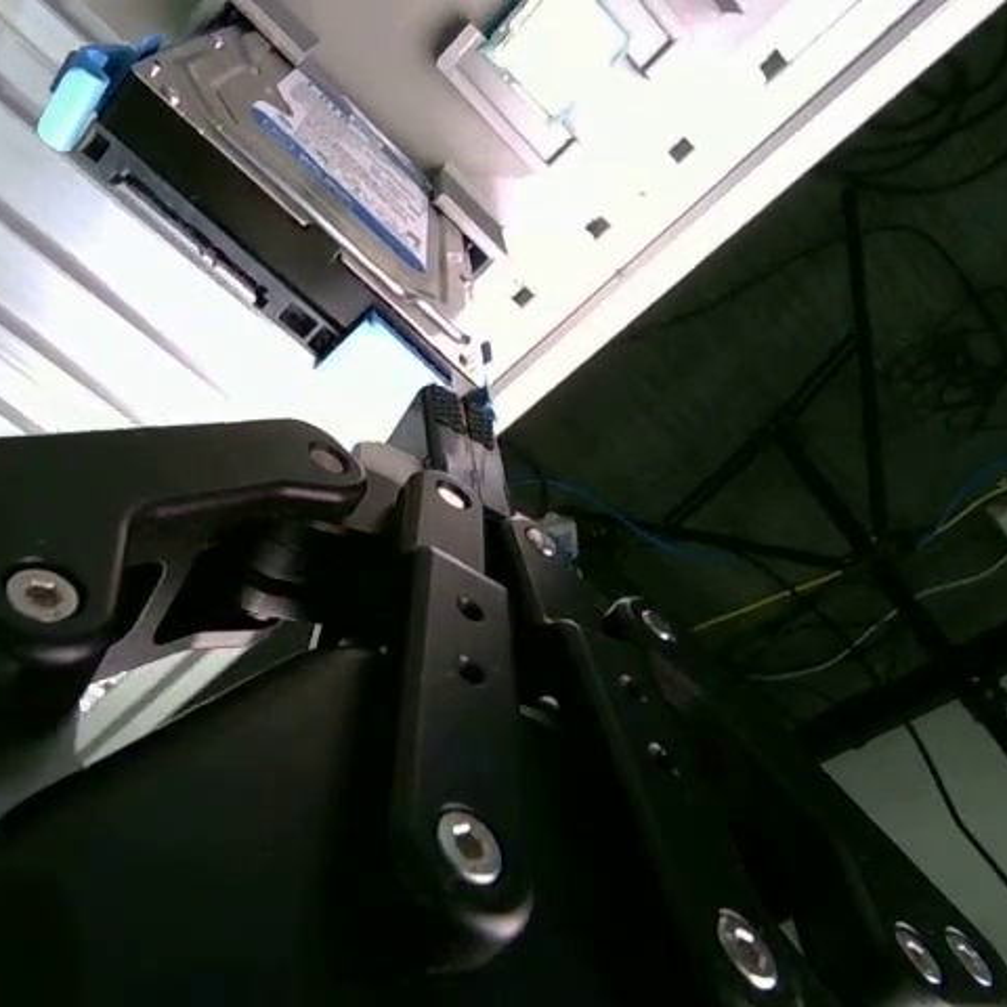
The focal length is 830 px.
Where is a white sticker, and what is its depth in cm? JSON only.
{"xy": [324, 135], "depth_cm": 23.2}
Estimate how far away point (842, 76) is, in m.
0.294
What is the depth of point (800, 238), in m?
1.116
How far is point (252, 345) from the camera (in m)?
0.358
